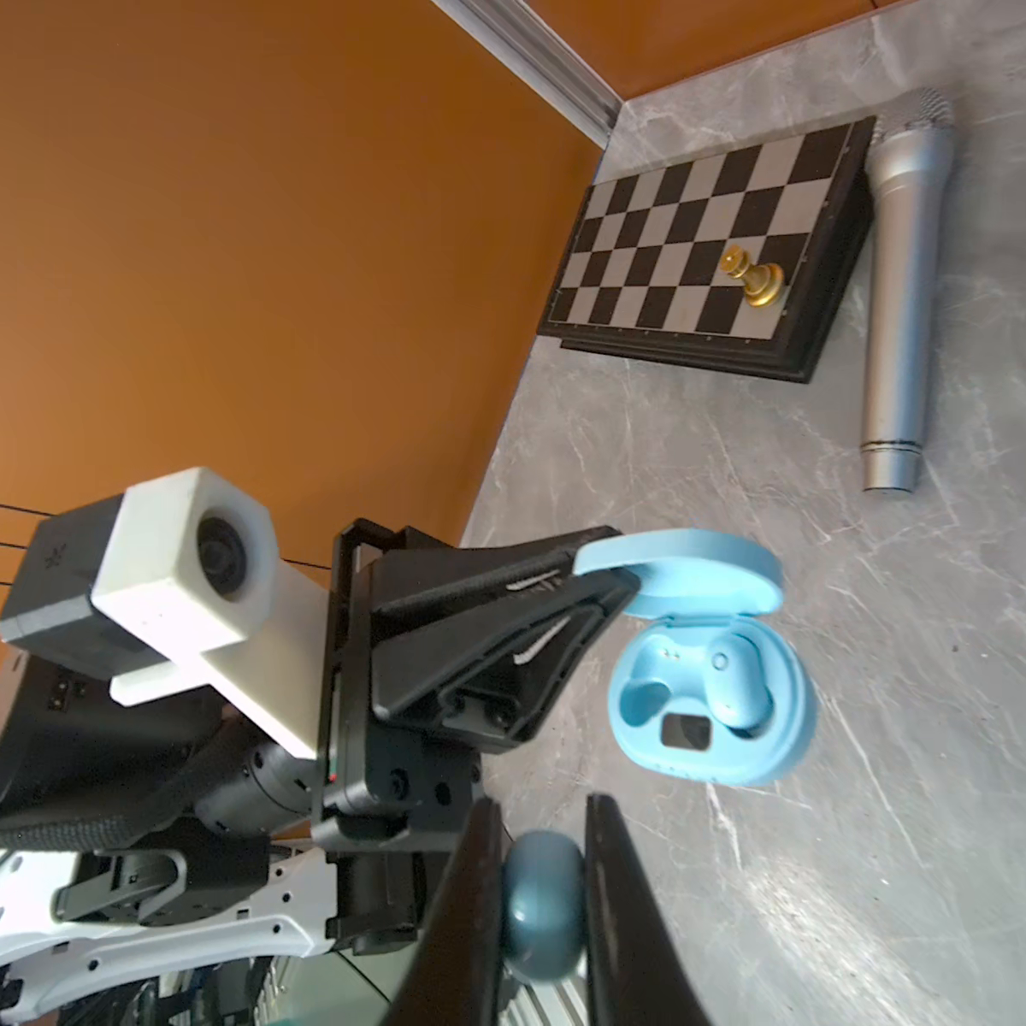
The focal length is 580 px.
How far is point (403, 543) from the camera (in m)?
0.224
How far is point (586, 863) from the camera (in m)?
0.081
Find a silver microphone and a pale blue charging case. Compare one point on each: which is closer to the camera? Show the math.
Silver microphone: at (909, 158), depth: about 34.2 cm
Pale blue charging case: at (710, 681), depth: about 14.5 cm
Depths: 14.5 < 34.2
Closer: pale blue charging case
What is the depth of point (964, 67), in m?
0.371
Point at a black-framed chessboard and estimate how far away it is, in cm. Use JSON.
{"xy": [646, 301], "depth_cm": 50.2}
